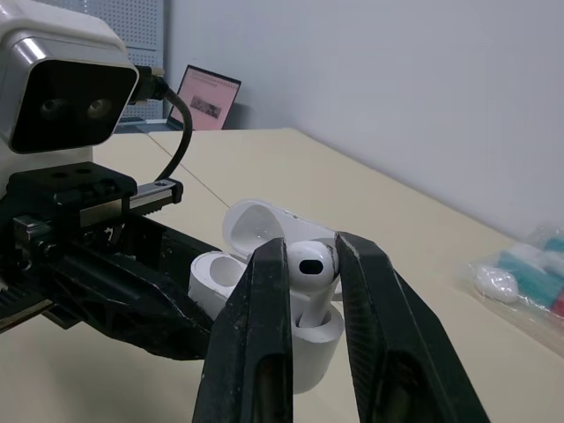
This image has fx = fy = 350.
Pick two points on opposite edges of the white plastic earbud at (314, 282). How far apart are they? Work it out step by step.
Real size ≈ 2.5 cm
Opposite edges: (310, 241), (320, 325)
Size in the image = sqrt((320 - 310)^2 + (325 - 241)^2) = 85 px
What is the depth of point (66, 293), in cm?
11.4
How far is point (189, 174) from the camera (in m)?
0.546
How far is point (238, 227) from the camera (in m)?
0.121
